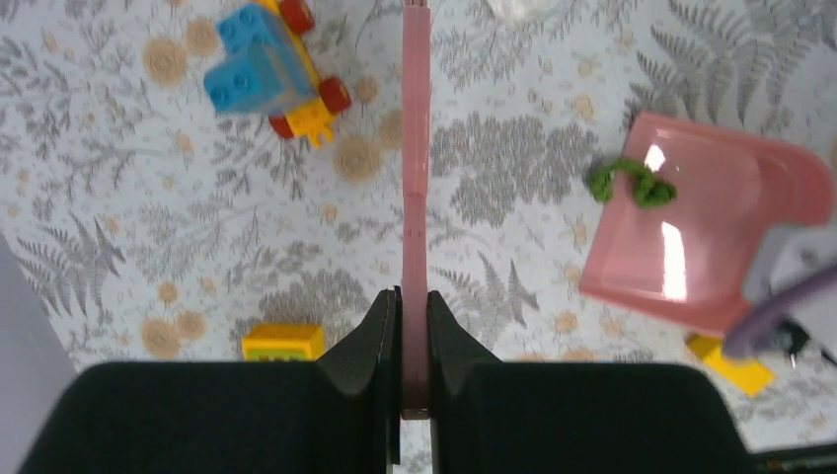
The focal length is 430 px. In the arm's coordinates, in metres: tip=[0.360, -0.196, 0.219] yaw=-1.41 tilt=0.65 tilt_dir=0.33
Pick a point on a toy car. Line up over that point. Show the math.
Toy car: pixel (266, 69)
Spot straight below the gripper: (449, 206)
Offset right in the image: about -0.102 m
Offset up in the image: about 0.093 m
Image right, in the arm's axes = (cos(yaw), sin(yaw)) = (cos(-1.41), sin(-1.41)) = (0.160, -0.987)
Image up, in the arm's axes = (-sin(yaw), cos(yaw)) = (0.987, 0.160)
Move = offset right * image right + offset up * image up = -0.102 * (0.160, -0.987) + 0.093 * (0.987, 0.160) = (0.075, 0.116) m
Target = tip + move = (0.360, -0.196) + (0.075, 0.116) = (0.435, -0.080) m
Length of the move = sqrt(0.075^2 + 0.116^2) = 0.138 m
Already lined up (within 0.02 m)? 0.138 >= 0.02, so no
